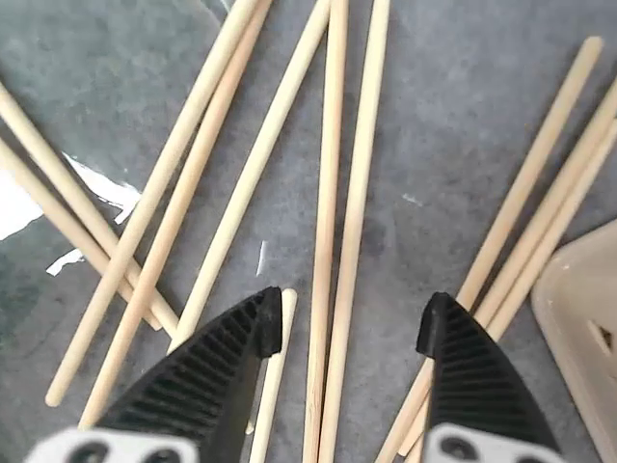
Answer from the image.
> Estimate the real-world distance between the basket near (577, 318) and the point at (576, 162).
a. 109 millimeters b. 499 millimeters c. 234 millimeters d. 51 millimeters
d
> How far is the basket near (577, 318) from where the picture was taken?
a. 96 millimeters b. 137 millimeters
b
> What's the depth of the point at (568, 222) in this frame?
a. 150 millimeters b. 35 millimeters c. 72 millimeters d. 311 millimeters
a
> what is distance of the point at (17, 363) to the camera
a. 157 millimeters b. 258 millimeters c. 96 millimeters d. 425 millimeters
a
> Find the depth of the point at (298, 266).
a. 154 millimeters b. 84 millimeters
a
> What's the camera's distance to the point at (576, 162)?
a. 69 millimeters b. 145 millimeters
b
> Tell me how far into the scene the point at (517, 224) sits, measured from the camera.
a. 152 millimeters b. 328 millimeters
a
